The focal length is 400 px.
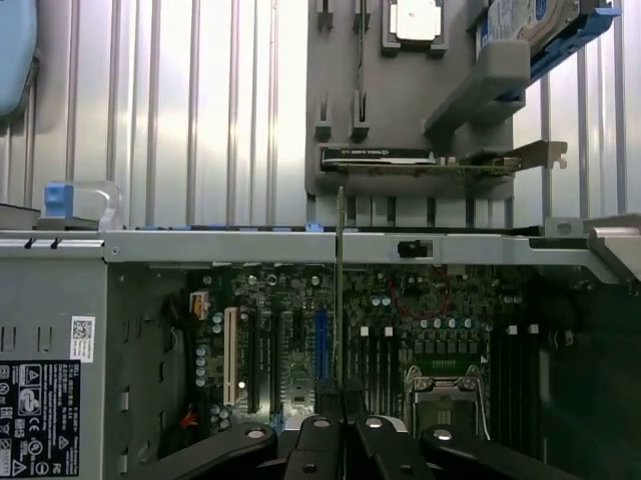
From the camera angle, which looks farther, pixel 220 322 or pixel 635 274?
pixel 220 322

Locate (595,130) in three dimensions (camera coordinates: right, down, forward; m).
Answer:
(0.288, -0.119, 0.407)

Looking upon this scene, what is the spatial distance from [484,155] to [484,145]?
0.042m

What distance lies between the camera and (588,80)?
0.408 meters

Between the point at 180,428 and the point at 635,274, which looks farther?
the point at 180,428

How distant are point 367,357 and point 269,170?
0.665 feet

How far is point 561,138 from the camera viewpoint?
40.5cm

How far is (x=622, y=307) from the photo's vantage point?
27.2 centimetres

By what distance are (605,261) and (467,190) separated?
17.3 centimetres

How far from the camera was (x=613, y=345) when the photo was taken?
0.281 metres

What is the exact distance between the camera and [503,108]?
0.362 meters

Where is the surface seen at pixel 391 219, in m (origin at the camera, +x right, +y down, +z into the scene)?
(0.072, -0.025, 0.397)

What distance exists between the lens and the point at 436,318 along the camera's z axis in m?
0.370

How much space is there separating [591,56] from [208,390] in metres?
0.512

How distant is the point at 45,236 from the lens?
0.219 meters

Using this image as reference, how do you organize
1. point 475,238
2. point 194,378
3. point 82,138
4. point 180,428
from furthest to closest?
point 82,138
point 194,378
point 180,428
point 475,238

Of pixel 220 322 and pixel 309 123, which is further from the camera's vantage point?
pixel 309 123

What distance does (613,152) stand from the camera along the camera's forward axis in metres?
0.406

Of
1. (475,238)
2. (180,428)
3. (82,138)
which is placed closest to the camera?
(475,238)

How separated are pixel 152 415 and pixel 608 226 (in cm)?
34.3

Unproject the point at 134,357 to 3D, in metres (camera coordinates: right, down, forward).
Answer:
(-0.122, 0.074, 0.258)

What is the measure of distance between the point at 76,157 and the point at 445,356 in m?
0.406

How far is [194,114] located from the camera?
1.283ft
